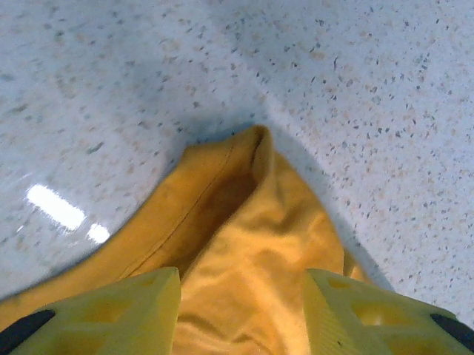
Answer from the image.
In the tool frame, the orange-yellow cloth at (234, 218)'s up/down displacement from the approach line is 5mm up.
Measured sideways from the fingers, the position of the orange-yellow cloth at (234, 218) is 3mm to the left.
